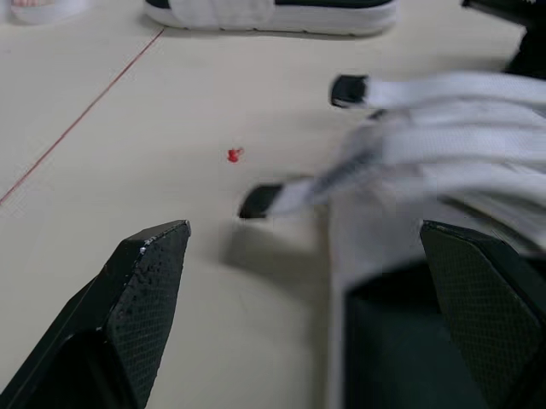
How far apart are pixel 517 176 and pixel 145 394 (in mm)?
127

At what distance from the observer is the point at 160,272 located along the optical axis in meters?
0.078

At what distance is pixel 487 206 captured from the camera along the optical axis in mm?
116

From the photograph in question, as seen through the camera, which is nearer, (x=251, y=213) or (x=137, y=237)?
(x=137, y=237)

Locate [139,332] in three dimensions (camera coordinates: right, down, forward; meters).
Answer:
(-0.027, 0.026, 0.066)

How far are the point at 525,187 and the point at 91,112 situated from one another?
291 mm

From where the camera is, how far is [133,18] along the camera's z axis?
0.394 meters

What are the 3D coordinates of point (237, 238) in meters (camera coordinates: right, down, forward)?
(-0.019, 0.017, 0.170)

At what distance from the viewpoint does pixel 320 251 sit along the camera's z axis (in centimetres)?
16.1

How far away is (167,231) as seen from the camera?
0.085m

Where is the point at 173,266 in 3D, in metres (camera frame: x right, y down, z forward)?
(-0.026, 0.016, 0.088)

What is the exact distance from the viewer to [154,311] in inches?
2.90

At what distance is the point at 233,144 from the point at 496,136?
152 mm

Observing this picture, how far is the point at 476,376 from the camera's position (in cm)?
7.2

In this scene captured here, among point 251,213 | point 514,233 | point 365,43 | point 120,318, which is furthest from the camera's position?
point 365,43

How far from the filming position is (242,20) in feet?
1.066

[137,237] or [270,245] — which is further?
[270,245]

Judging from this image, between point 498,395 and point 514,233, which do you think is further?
point 514,233

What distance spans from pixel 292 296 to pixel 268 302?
11 millimetres

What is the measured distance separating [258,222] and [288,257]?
2.7 cm

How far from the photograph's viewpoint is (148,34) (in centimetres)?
36.0

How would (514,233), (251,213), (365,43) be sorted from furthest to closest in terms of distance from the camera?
(365,43), (251,213), (514,233)

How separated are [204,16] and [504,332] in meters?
0.357
